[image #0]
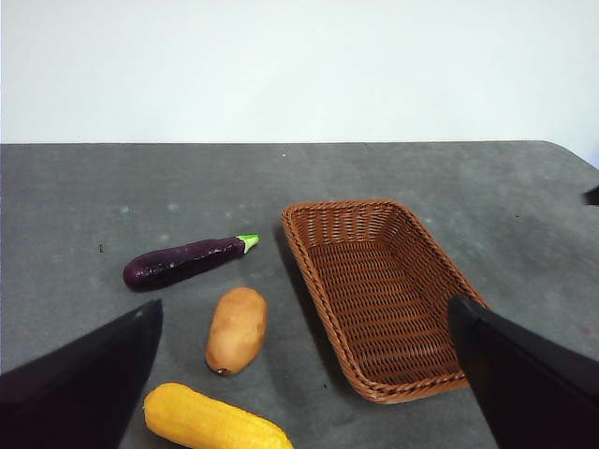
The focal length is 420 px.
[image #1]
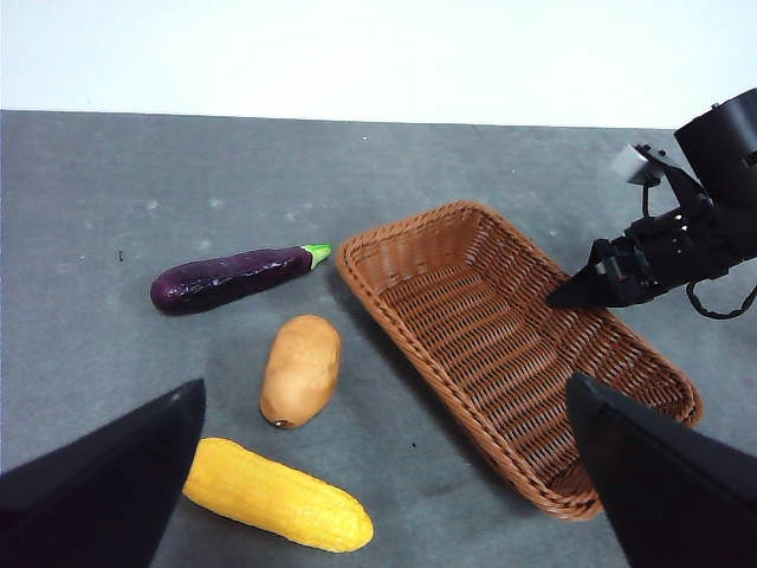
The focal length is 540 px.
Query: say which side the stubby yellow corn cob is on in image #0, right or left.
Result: Left.
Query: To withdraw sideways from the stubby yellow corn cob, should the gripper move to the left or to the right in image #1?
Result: Right.
